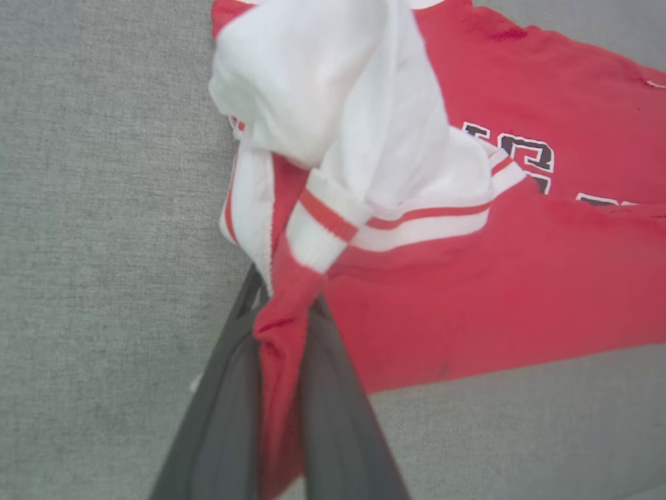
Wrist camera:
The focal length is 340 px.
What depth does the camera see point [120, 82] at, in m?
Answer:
Approximately 0.152 metres
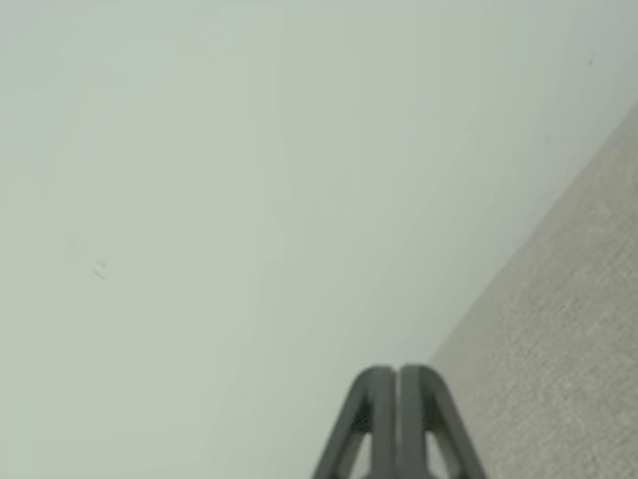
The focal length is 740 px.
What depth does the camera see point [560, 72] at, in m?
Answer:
Approximately 0.581 metres
